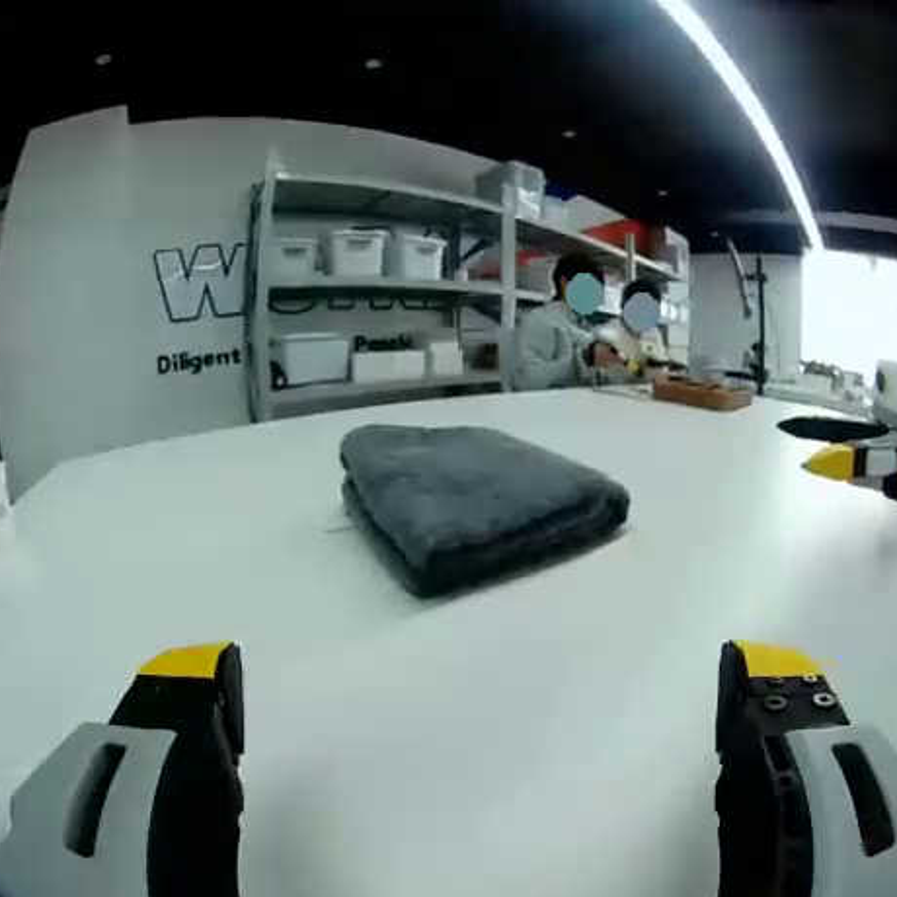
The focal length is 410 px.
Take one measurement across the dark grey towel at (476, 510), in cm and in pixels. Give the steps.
True size ≈ 21.8 cm
Endpoints: (350, 510), (626, 510)
Size in the image = 626 − 350 = 276 px
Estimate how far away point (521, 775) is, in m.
0.121
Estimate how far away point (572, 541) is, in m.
0.290
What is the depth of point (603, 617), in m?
0.216
